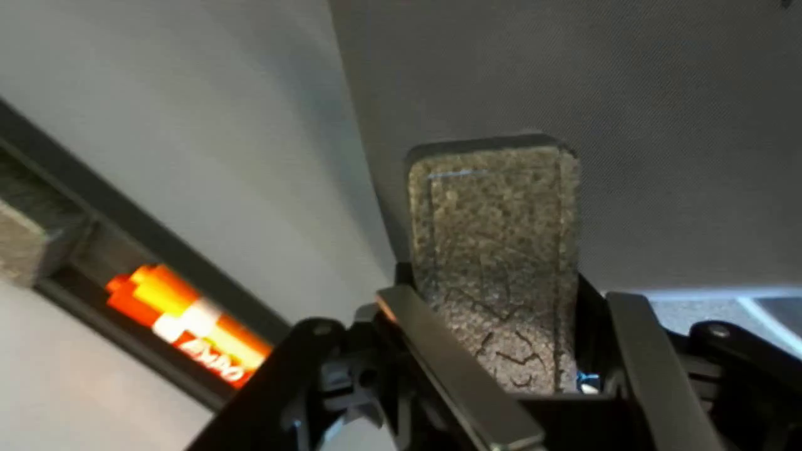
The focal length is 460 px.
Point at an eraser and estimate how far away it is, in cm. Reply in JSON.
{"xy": [495, 207], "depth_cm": 13.9}
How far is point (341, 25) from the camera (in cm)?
30.0
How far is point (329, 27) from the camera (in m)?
0.302
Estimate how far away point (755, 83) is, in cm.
25.7
